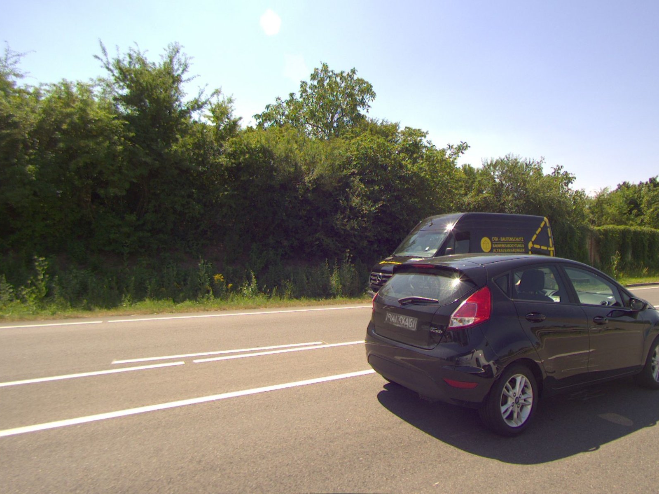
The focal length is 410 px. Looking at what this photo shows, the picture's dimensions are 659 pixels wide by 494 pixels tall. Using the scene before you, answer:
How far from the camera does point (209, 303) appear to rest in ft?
35.8

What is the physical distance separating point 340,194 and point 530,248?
26.9 feet

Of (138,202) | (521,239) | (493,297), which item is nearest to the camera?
(493,297)

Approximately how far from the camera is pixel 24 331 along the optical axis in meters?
7.28

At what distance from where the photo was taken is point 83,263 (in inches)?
524

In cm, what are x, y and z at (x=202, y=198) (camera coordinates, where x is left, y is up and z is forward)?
(472, 175, 1531)

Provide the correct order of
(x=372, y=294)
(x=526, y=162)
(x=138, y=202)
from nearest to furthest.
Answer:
(x=372, y=294), (x=138, y=202), (x=526, y=162)

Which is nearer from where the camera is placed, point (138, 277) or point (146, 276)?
point (138, 277)

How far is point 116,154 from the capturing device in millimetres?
12885

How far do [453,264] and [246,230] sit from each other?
1365cm

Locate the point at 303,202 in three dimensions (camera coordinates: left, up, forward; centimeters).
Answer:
(103, 172, 1630)

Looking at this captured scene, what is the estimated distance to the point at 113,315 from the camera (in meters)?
8.98

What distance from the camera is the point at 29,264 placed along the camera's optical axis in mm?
12392

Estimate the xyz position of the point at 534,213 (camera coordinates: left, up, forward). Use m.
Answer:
(-11.18, 1.76, 21.67)

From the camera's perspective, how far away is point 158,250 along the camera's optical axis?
1494cm

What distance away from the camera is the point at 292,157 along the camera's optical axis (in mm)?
15213

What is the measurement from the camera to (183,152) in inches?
536

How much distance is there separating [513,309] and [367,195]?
14981 millimetres

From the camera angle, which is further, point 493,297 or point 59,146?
point 59,146

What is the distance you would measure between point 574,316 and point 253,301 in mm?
8481

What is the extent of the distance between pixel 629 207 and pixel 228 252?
132 ft

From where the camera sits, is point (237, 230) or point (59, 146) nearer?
point (59, 146)

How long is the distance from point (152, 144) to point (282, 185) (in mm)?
4896
